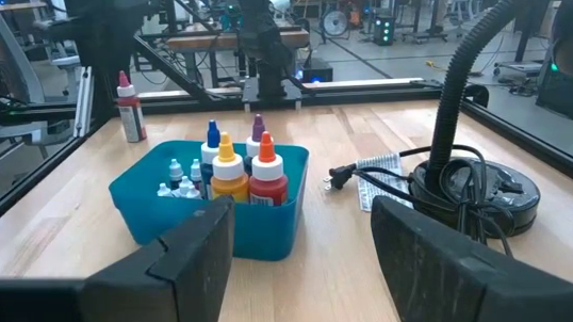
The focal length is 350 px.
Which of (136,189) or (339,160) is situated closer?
(136,189)

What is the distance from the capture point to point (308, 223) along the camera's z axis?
377 millimetres

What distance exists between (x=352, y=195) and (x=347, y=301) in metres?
0.162

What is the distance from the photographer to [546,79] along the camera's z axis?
3.132m

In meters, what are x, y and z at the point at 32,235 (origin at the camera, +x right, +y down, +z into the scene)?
(-0.280, 0.082, 0.367)

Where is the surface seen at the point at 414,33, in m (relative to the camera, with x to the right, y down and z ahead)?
(1.487, -1.476, 4.087)

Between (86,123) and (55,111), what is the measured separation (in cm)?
12.5

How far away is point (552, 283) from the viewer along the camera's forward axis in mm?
60

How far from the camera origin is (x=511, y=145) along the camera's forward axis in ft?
1.787

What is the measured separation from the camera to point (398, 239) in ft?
0.290

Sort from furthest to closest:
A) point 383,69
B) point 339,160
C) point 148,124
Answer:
point 383,69 → point 148,124 → point 339,160

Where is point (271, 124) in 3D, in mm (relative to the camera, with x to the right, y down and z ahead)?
(-30, -70, 661)

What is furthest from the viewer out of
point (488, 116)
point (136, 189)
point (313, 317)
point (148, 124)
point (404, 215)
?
point (148, 124)

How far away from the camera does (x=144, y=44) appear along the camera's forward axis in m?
0.661

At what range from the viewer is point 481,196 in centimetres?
32.4

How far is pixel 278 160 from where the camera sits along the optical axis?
296 millimetres

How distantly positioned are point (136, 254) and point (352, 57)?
389.2 cm

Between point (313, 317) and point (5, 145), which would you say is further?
point (5, 145)

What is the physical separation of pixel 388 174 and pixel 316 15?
3.937 metres

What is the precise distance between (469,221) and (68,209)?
439mm

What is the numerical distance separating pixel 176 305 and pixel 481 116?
70.1cm

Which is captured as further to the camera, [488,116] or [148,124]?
[148,124]

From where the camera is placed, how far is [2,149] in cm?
69.1
